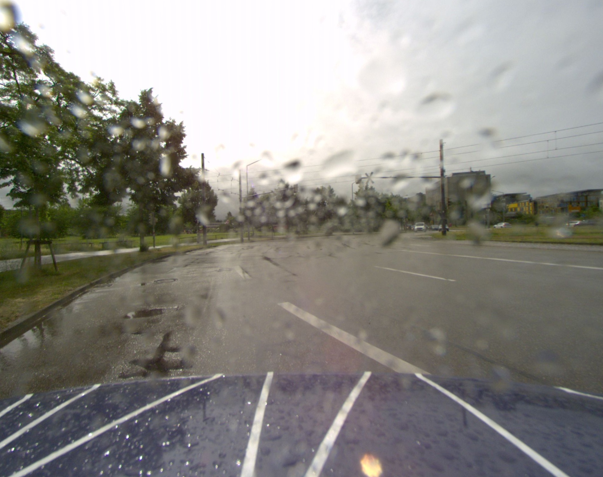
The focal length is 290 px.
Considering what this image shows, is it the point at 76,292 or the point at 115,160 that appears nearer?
the point at 76,292

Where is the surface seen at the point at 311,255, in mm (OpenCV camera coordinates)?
(425, 898, 15504)

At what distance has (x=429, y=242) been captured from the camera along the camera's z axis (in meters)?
21.3

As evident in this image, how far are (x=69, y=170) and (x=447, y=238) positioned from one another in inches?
1075

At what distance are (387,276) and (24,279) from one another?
1144cm

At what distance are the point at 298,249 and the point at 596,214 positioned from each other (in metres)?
76.4

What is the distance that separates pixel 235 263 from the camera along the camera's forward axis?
42.4 ft

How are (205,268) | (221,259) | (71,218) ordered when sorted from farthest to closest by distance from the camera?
(71,218), (221,259), (205,268)

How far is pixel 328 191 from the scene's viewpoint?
53121 mm

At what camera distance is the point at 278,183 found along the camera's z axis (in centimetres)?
4554

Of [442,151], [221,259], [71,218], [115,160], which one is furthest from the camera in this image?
[71,218]

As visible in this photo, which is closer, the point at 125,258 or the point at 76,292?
the point at 76,292

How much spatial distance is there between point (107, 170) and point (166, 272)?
10.7 metres

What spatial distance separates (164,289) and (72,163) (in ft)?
51.9

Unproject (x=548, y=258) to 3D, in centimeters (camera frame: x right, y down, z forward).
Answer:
(882, 71, 1156)

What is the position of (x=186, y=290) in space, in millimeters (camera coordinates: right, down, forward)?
(-3166, 1411, 7577)

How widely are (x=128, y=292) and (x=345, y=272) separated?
21.8ft

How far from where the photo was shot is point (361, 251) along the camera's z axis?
17.0 m

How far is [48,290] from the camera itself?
7.36 metres

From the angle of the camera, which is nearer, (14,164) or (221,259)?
(14,164)

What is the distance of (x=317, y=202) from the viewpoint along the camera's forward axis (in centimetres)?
5229

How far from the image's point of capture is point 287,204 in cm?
4686

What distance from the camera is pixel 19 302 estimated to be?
20.1 ft
